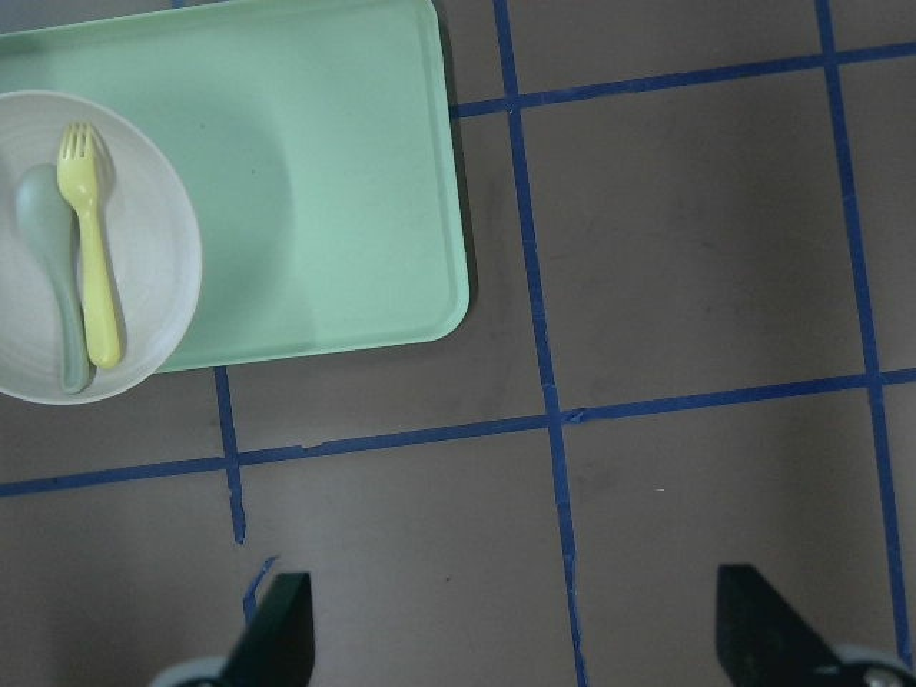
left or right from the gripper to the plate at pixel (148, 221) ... left
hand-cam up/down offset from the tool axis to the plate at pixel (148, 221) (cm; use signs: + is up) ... +11.6
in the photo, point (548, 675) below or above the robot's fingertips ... below
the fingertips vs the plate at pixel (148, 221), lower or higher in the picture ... lower
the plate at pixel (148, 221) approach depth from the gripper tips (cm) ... 35.2
